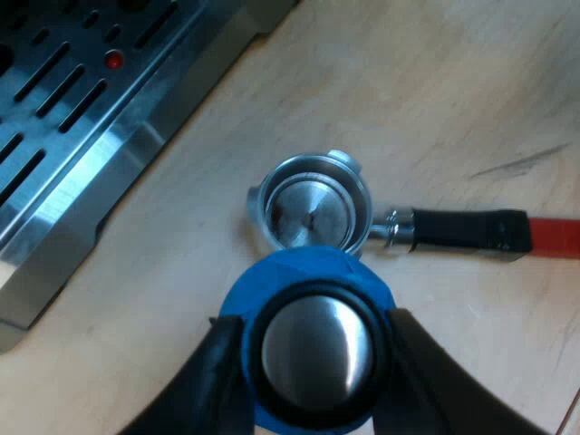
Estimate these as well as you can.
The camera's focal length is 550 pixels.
The surface at (234,132) is less than 20 cm from camera, true? Answer yes or no.
no

Work out how far the surface at (173,162) is from the camera's viewpoint. I need it in centimetres. Use a full sentence.
From the viewpoint of this photo, the surface at (173,162) is 34.6 cm away.

I'm trying to tell which is farther from the camera, the surface at (565,226) or the blue tamper located at (317,352). Use a full sentence.
Given the surface at (565,226) and the blue tamper located at (317,352), the farther one from the lens is the surface at (565,226).

how far the metal holder located at (313,209) from the surface at (173,162)
I need it in centimetres. Use a full sentence.
In the real scene, the metal holder located at (313,209) and the surface at (173,162) are separated by 10.6 cm, point to point.

What distance is the metal holder located at (313,209) from the camera at (centimetres)? Use a full sentence.
From where the picture was taken, the metal holder located at (313,209) is about 29.4 cm away.

